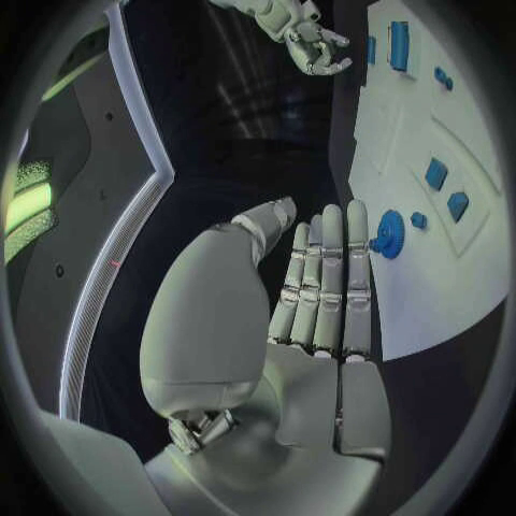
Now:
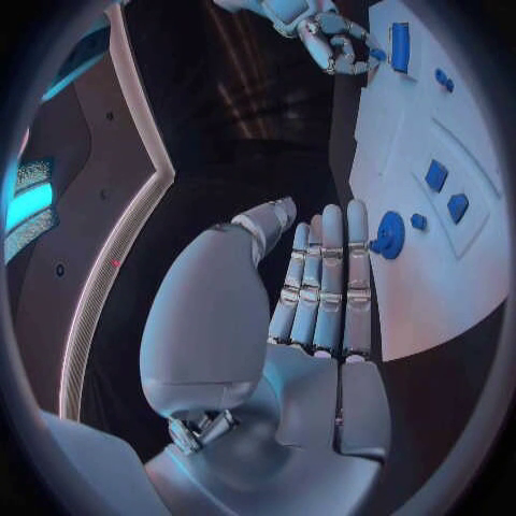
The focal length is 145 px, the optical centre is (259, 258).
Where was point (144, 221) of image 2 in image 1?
[144, 222]
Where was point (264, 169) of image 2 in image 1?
[264, 169]
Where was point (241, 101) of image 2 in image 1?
[240, 101]
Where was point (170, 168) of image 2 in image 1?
[170, 168]
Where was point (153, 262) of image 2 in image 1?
[153, 263]
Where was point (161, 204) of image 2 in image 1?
[161, 205]
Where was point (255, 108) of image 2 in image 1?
[254, 108]
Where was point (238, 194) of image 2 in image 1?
[237, 194]
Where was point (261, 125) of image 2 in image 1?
[261, 125]
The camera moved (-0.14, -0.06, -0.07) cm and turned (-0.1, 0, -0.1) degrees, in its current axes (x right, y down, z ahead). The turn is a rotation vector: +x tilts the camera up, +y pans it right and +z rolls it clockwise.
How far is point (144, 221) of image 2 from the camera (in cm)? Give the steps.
Match in image 1: (144, 222)
Lens distortion: too large to triangulate
Estimated depth ≈ 105.5 cm
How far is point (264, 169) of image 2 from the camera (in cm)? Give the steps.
Match in image 1: (264, 169)
Lens distortion: too large to triangulate
Estimated depth ≈ 104.4 cm
